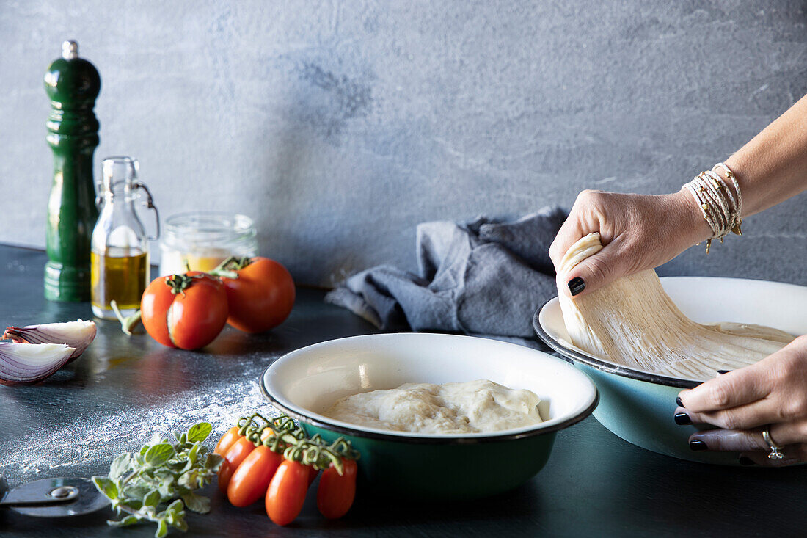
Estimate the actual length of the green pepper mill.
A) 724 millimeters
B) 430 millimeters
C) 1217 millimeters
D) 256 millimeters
D
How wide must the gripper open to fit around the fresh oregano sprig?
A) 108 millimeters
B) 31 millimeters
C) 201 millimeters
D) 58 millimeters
D
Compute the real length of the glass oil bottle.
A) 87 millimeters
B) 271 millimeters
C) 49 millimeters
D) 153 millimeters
D
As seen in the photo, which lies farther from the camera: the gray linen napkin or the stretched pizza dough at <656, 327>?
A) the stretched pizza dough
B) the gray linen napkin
B
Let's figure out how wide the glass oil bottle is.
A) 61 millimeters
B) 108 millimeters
A
